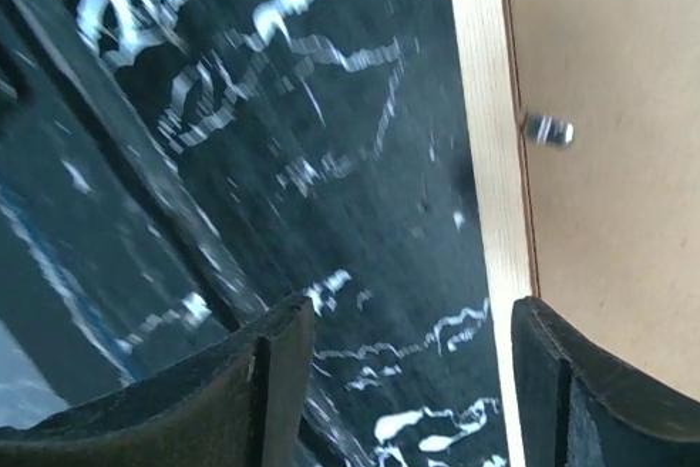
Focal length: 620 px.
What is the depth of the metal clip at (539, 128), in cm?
19.5
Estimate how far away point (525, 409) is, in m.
0.12
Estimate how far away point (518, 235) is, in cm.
19.8
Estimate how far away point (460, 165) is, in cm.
21.8
